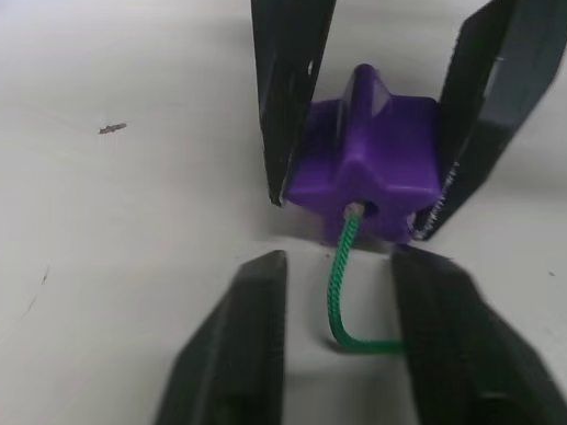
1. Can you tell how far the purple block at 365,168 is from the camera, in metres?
0.082 m.
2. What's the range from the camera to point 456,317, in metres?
0.067 m.
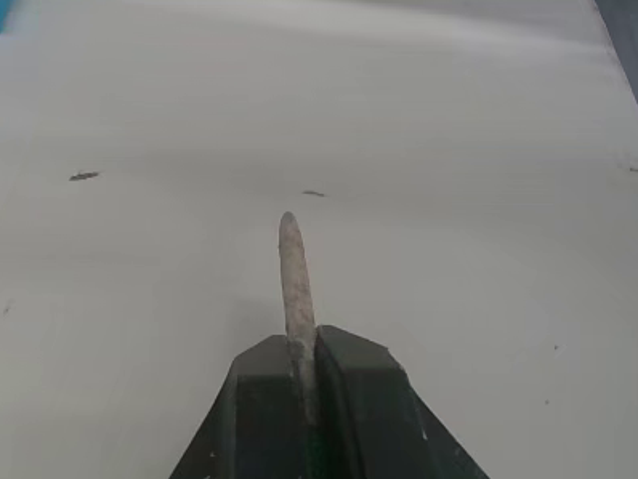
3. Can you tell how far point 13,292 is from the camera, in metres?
0.136 m.
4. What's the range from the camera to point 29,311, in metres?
0.134 m.
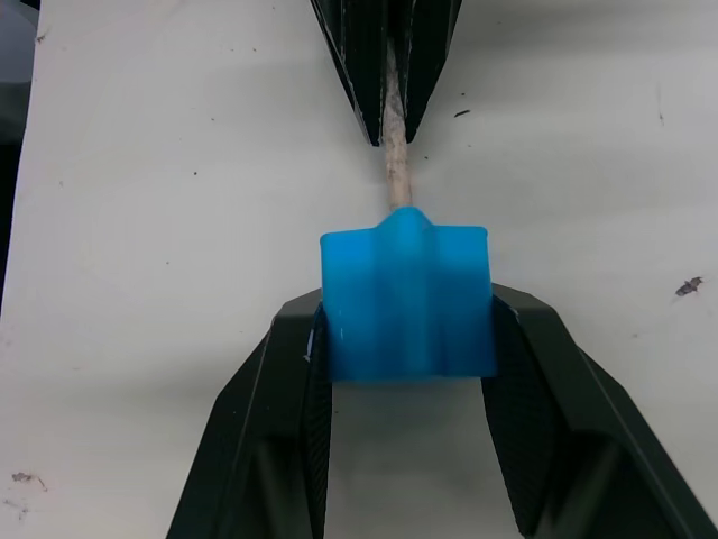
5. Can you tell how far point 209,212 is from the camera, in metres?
0.104 m.
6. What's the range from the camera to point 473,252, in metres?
0.082 m.
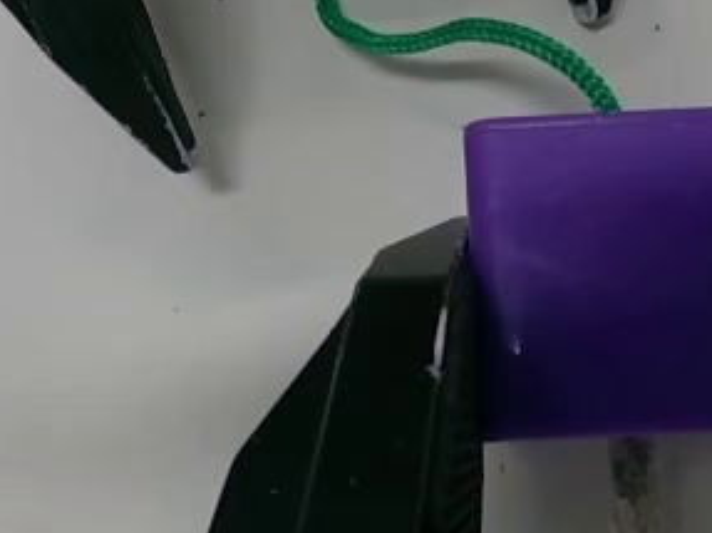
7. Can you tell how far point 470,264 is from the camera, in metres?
0.085 m.
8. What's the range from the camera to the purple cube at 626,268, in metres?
0.081 m.
